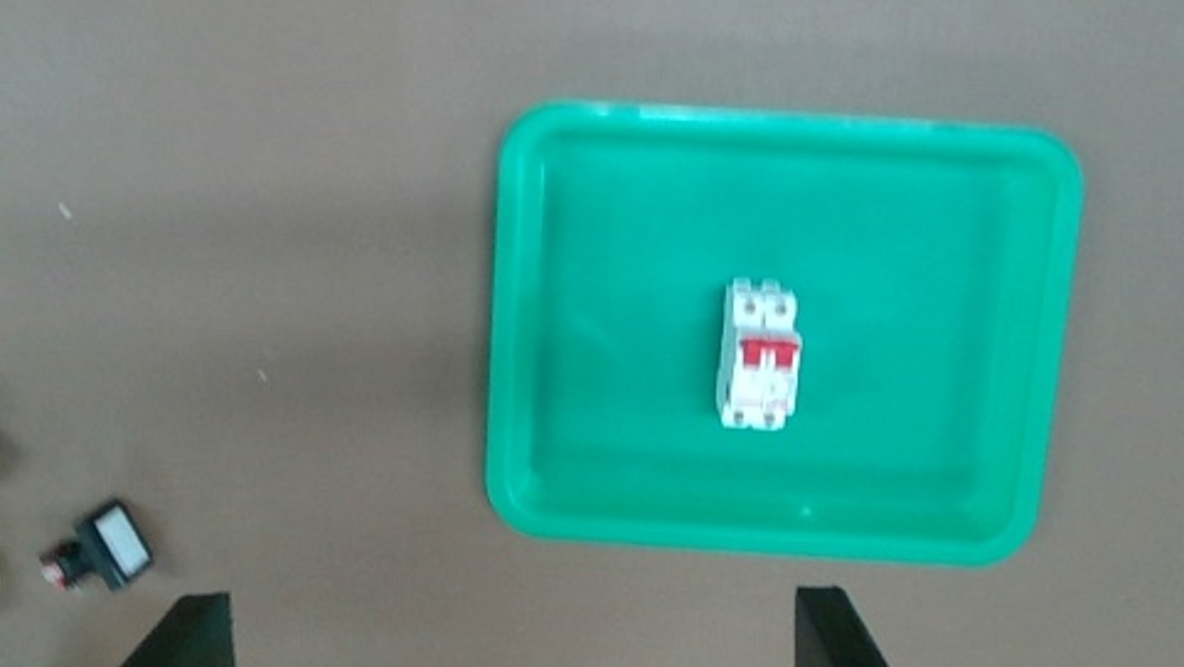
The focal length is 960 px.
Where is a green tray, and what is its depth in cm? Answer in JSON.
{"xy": [924, 237], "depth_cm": 57.0}
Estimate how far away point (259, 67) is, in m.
0.57
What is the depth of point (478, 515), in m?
0.61
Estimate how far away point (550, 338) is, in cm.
59.0
